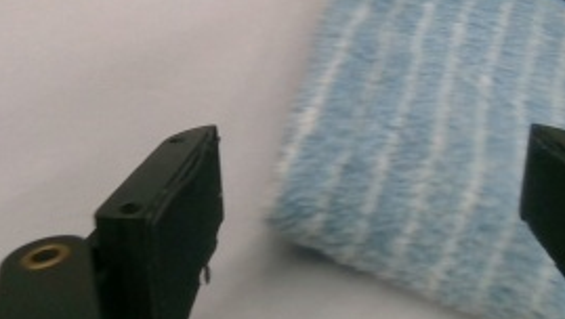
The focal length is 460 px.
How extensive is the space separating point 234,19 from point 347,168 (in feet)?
0.277

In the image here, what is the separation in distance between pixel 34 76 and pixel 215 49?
6.3 centimetres

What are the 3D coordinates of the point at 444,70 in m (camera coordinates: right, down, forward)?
(0.059, -0.033, 0.161)

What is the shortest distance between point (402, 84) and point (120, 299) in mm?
116

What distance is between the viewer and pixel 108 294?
7.2 centimetres

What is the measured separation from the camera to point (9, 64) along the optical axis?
16.7 centimetres

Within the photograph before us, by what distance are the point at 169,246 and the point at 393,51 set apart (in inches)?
4.62

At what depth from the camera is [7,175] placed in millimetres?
148

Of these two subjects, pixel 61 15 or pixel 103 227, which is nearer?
pixel 103 227

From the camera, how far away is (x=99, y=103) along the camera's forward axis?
0.533 feet

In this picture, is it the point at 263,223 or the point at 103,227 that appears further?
the point at 263,223

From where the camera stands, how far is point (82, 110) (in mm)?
161

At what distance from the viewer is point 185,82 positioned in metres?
0.169

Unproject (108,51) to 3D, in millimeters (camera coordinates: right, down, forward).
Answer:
(-65, -41, 173)

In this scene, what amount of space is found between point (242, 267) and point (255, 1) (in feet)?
0.367

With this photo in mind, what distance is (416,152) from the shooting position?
146mm

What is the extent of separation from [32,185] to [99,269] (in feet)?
0.303

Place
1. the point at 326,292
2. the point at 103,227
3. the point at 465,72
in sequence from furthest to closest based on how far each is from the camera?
the point at 465,72 > the point at 326,292 > the point at 103,227

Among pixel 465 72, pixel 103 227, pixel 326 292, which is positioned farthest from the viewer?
pixel 465 72

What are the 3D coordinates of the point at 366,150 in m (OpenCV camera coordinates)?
(0.027, -0.003, 0.144)

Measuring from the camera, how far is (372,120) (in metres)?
0.149

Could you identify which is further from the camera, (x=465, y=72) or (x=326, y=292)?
(x=465, y=72)

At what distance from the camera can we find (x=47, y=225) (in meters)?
0.143
